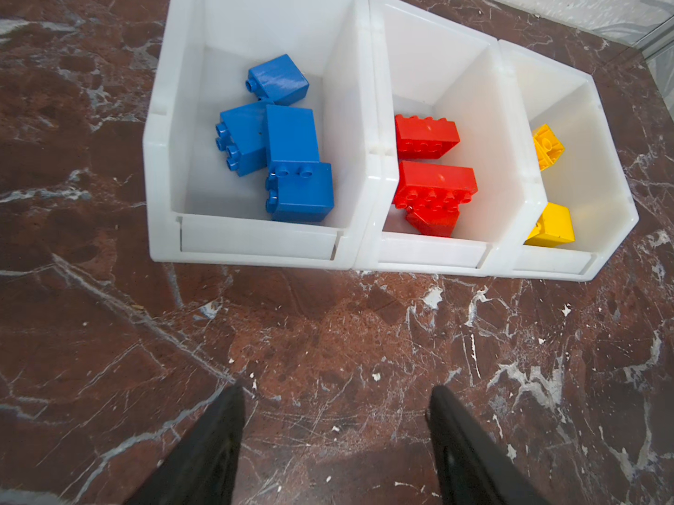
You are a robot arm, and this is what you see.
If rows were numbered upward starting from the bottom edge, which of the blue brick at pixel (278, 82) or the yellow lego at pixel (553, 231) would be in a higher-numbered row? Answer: the blue brick
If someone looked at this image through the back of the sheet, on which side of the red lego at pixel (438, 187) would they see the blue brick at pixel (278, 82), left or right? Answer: right
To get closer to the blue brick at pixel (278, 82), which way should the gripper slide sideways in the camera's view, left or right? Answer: left
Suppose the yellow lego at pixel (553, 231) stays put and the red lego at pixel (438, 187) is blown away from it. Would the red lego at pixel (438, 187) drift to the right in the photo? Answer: no
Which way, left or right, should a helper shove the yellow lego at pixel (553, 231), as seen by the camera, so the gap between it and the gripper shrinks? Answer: left
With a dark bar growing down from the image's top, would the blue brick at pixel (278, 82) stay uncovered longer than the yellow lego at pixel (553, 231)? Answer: no
